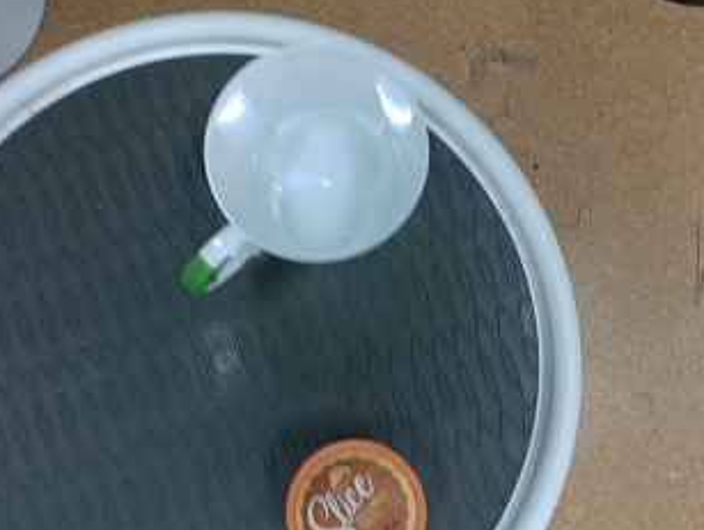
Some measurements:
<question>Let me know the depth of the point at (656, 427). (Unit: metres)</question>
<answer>0.474 metres</answer>
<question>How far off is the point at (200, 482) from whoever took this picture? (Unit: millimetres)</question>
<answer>302 millimetres</answer>
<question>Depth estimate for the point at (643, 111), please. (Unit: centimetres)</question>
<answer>49.0 centimetres</answer>
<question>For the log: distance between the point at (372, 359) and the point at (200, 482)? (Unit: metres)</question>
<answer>0.090 metres</answer>
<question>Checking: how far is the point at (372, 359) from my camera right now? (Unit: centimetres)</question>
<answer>30.5 centimetres</answer>
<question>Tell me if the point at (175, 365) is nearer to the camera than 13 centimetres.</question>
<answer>No</answer>
